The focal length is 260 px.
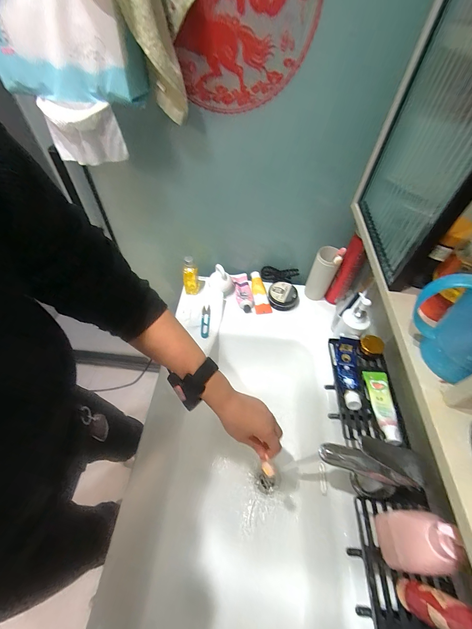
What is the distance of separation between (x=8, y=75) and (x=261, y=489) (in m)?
0.886

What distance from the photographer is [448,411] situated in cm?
27.0

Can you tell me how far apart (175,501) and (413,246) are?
640 millimetres

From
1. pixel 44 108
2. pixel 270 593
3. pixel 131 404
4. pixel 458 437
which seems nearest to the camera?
pixel 458 437

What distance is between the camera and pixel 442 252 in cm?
32.3

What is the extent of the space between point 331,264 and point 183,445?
0.560 metres

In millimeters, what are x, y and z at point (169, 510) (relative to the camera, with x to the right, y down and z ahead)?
(-139, 407, 545)

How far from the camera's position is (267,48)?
0.413 m

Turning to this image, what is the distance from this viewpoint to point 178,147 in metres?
0.567

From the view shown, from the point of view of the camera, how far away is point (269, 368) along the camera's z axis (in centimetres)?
69.7

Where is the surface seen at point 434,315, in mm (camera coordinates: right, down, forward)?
(250, 1, 331)

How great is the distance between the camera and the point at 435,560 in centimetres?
29.2

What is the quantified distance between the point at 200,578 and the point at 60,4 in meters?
0.914

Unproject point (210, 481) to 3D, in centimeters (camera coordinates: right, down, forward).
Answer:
(-5.7, 37.5, 59.0)

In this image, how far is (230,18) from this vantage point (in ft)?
1.318

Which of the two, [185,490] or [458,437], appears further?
[185,490]

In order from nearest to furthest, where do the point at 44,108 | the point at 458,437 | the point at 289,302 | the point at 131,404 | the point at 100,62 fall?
1. the point at 458,437
2. the point at 100,62
3. the point at 44,108
4. the point at 289,302
5. the point at 131,404

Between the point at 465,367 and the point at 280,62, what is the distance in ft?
1.681

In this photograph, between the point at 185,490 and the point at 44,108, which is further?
the point at 185,490

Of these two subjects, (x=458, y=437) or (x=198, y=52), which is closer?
(x=458, y=437)

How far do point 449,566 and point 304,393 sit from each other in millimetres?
381

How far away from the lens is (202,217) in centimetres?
74.8

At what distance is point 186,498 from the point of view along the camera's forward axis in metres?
0.564
